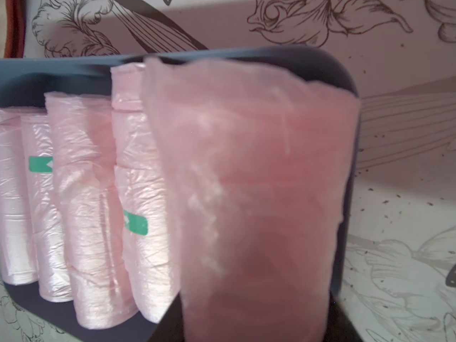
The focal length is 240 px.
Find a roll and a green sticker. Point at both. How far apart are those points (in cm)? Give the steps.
Roll: at (80, 120), depth ~ 13.1 cm
Green sticker: at (135, 223), depth ~ 12.9 cm
Difference across the image ~ 6.0 cm
Depth difference = 13.1 - 12.9 = 0.2 cm
Distance = sqrt(difference across the image**2 + depth difference**2) = sqrt(6.0**2 + 0.2**2) = 6.0 cm
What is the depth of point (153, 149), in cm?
11.9
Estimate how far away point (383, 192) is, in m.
0.13
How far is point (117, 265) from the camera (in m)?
0.14
